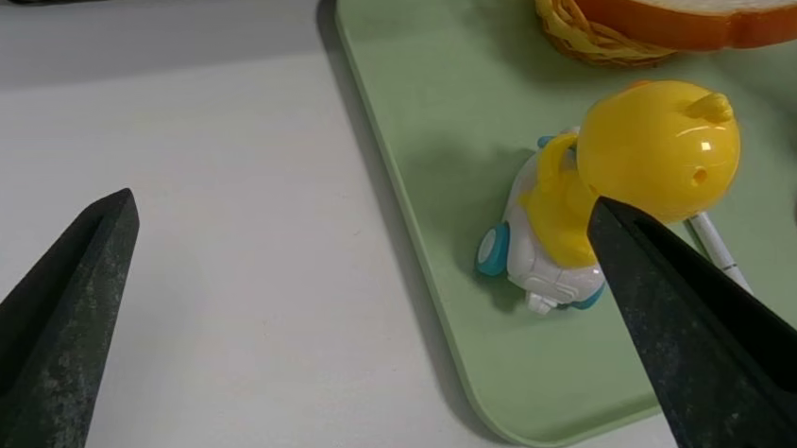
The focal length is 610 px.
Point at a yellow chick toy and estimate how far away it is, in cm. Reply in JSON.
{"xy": [657, 139], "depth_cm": 20.7}
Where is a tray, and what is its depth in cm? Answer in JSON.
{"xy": [468, 84], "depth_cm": 34.3}
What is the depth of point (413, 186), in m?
0.310
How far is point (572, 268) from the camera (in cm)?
26.6
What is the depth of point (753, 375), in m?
0.078
